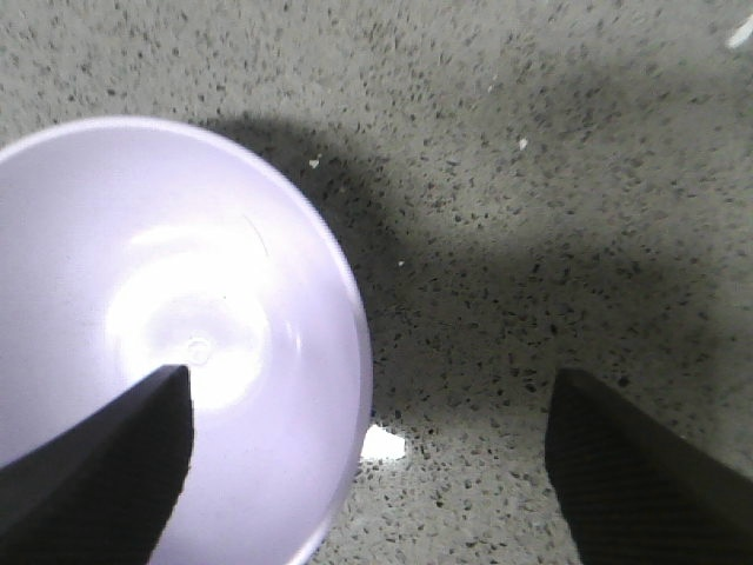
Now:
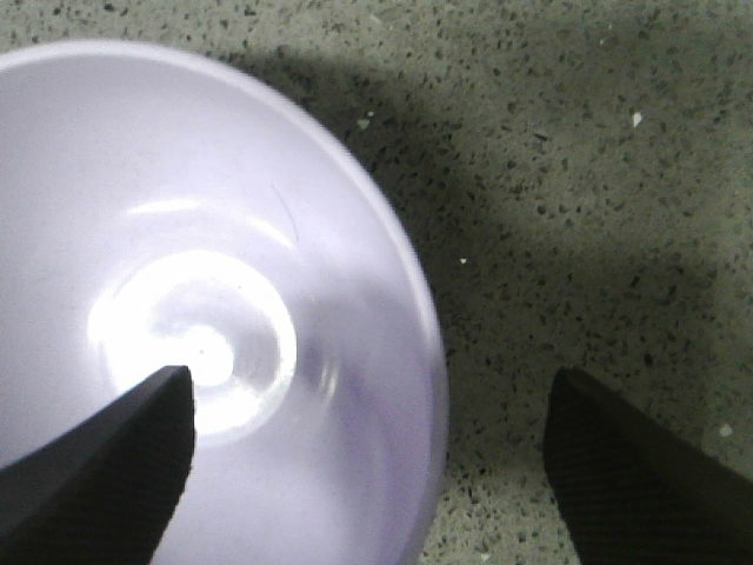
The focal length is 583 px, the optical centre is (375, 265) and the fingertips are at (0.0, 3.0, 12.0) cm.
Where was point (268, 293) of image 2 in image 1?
[247, 299]
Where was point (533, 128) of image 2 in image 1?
[445, 157]
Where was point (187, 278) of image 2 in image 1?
[182, 293]
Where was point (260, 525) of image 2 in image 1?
[250, 485]
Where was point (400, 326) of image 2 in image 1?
[343, 314]
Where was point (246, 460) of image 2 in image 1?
[235, 435]
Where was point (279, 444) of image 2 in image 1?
[260, 417]
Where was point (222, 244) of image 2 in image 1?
[209, 263]
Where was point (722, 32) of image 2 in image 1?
[581, 73]
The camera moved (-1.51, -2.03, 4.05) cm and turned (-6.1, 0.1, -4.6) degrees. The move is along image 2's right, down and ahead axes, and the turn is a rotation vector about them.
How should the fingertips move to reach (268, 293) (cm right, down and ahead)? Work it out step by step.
Match in image 1: (247, 299)
Lens distortion: small
Without the rotation = (247, 299) rotated by (6.1, -0.1, 4.6) degrees = (246, 227)
Disparity in y = 227 − 293 = -66 px
Pixels from centre = 227 − 265 = -38 px
Depth = (focal length × move down − pixels from centre × move ahead) / disparity = (583 × (-2.03) − (-38) × 4.05) / (-66) = (-1183.49 − (-153.9)) / (-66) = -1029.59 / (-66) = 15.6 cm
Right of the camera = (x − centre x) × depth / focal length = (268 − 375) × 15.6 / 583 = -2.9 cm
Down from the camera = (y − centre y) × depth / focal length = (293 − 265) × 15.6 / 583 = 0.7 cm
Offset = (right, down, depth) − fingertips = (-2.9, 0.7, 15.6) − (0.0, 3.0, 12.0) = (-2.9, -2.3, 3.6) cm
Is that point where the fingertips would close? no
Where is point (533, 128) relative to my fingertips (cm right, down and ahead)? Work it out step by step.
Match in image 1: (445, 157)
Lens distortion: small
Without the rotation = (445, 157) rotated by (6.1, -0.1, 4.6) degrees = (457, 98)
Disparity in x = 457 − 533 = -76 px
Pixels from centre = 457 − 375 = 82 px
Depth = (focal length × move right − pixels from centre × move ahead) / disparity = (583 × (-1.51) − 82 × 4.05) / (-76) = (-880.33 − 332.1) / (-76) = -1212.43 / (-76) = 16.0 cm
Right of the camera = (x − centre x) × depth / focal length = (533 − 375) × 16.0 / 583 = 4.3 cm
Down from the camera = (y − centre y) × depth / focal length = (128 − 265) × 16.0 / 583 = -3.8 cm
Offset = (right, down, depth) − fingertips = (4.3, -3.8, 16.0) − (0.0, 3.0, 12.0) = (4.3, -6.8, 4.0) cm
Is that point where the fingertips would close? no
